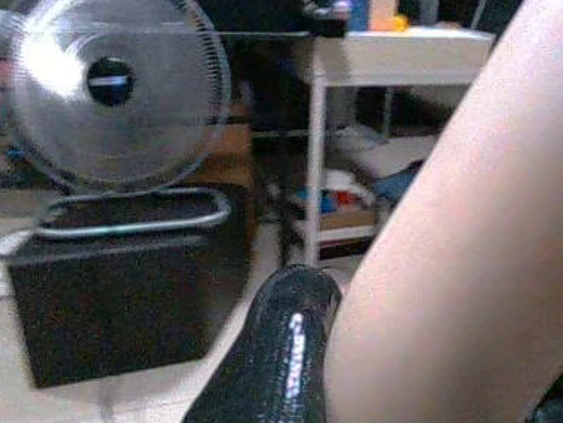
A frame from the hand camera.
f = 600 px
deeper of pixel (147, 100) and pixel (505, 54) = pixel (147, 100)
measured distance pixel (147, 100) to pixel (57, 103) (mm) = 158
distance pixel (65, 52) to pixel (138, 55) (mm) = 127
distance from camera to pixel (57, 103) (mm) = 1138
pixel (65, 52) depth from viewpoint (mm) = 1140
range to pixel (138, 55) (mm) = 1152
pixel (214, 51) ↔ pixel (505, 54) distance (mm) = 1156
